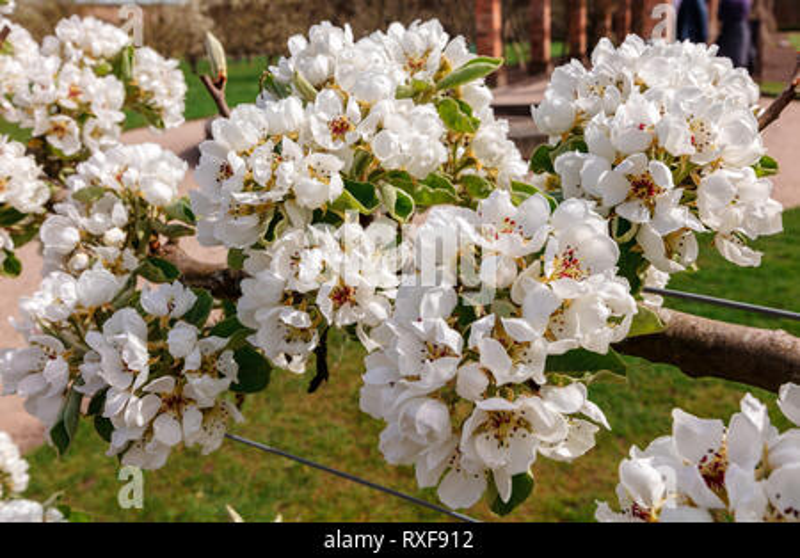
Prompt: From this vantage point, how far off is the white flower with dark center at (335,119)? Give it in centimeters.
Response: The camera is 55.9 centimeters from the white flower with dark center at (335,119).

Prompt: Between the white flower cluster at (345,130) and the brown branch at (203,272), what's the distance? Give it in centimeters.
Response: That's roughly 20.4 centimeters.

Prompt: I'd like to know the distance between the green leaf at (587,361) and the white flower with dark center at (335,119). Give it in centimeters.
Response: That's roughly 18.6 centimeters.

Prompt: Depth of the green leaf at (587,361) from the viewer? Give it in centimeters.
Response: Depth: 48.8 centimeters.

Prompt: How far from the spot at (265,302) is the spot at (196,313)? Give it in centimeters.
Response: Somewhere around 7.3 centimeters.

